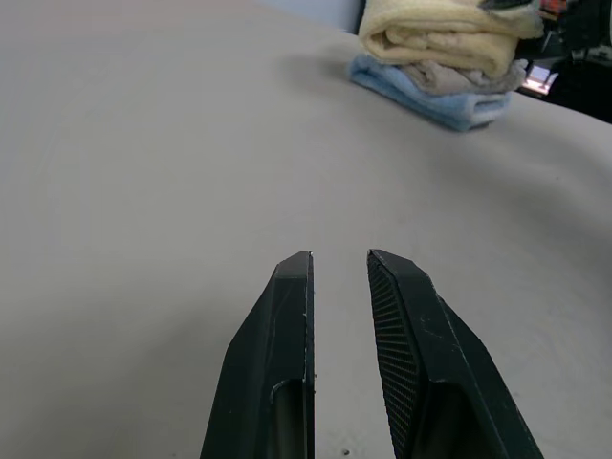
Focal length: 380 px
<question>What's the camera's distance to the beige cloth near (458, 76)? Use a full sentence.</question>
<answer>The depth of the beige cloth near (458, 76) is 385 mm.</answer>
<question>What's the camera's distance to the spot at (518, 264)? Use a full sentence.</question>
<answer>The depth of the spot at (518, 264) is 232 mm.</answer>
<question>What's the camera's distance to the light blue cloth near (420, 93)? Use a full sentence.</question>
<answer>The depth of the light blue cloth near (420, 93) is 389 mm.</answer>
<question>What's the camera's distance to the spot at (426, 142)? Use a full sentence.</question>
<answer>The depth of the spot at (426, 142) is 347 mm.</answer>
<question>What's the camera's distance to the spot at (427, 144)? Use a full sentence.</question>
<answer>The depth of the spot at (427, 144) is 344 mm.</answer>
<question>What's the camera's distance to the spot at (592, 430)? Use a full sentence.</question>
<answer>The depth of the spot at (592, 430) is 156 mm.</answer>
